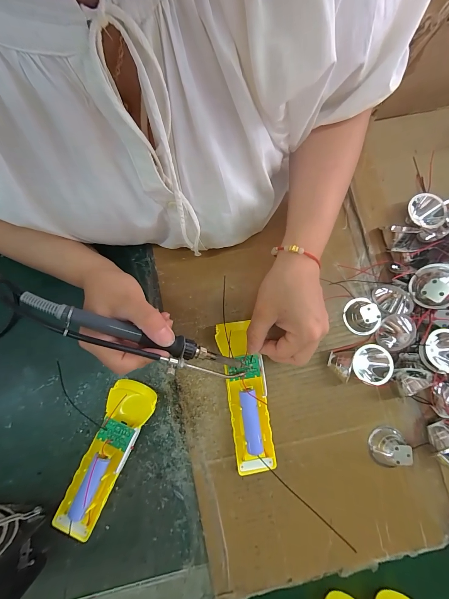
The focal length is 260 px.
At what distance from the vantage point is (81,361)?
0.314 meters

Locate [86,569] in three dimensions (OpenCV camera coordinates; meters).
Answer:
(-0.139, 0.272, 0.266)

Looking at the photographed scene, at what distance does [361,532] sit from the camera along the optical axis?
281mm

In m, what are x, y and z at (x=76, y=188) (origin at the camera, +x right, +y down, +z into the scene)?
(-0.120, -0.090, 0.214)

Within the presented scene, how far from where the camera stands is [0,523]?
0.793 feet

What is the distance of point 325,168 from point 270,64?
11.2 cm

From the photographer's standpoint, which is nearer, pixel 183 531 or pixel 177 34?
pixel 177 34

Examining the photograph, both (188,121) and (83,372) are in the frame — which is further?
(83,372)

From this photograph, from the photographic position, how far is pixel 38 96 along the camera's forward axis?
0.532ft

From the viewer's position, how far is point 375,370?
296 mm

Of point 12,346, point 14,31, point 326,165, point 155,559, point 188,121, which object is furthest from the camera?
point 12,346

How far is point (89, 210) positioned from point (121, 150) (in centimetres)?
6.1

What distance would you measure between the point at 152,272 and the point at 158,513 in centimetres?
27.1

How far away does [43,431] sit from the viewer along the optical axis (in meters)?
0.293

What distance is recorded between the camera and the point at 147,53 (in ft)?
0.494

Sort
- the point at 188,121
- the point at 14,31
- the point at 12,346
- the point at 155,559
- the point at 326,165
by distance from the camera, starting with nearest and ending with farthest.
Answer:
the point at 14,31, the point at 188,121, the point at 326,165, the point at 155,559, the point at 12,346

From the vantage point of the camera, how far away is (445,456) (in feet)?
0.881

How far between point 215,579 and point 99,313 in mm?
291

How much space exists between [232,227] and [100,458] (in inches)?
10.58

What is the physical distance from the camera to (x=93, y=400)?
12.04 inches

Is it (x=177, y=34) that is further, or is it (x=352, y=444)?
(x=352, y=444)

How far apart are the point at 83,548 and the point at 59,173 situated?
35.7 centimetres

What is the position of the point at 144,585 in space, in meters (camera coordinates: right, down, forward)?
(-0.081, 0.290, 0.267)
